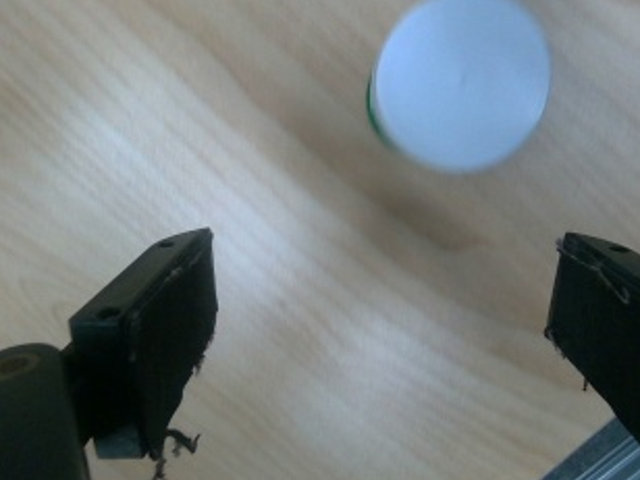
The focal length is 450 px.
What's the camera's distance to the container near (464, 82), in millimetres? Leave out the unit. 101
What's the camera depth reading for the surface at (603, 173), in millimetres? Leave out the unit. 156
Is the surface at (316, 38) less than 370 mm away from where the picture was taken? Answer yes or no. Yes
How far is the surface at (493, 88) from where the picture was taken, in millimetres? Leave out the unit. 101
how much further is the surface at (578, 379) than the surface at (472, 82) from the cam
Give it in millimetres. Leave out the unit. 75
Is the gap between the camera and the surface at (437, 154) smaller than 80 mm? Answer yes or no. No
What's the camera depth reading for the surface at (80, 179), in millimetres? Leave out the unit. 167
